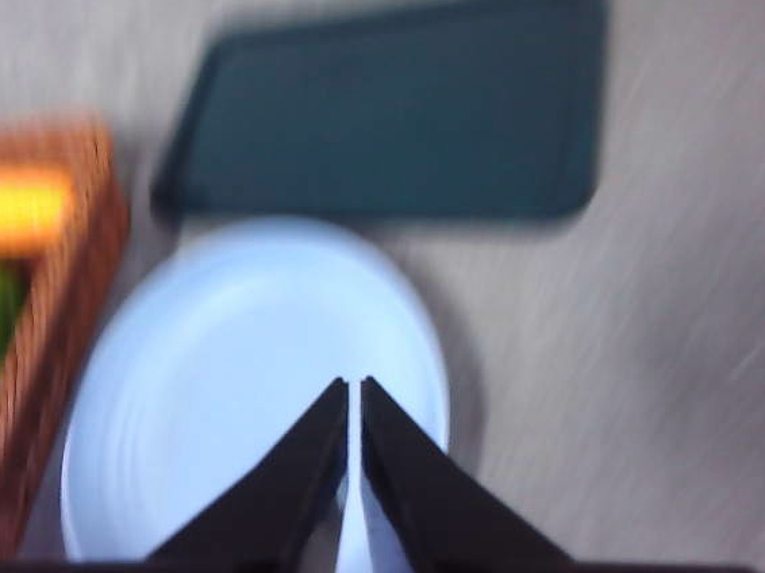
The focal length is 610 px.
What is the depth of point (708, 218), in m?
0.254
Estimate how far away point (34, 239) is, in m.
0.385
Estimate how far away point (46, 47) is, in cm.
52.8
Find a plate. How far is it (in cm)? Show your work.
Position in the image: (279, 304)
Endpoints: (67, 434), (422, 306)
Apparent size = √((422 - 67)² + (434 - 306)²) = 377 px
Actual size ≈ 19.7 cm
Distance from the camera = focal length × actual size / apparent size = 610 × 19.7 / 377 = 31.9 cm
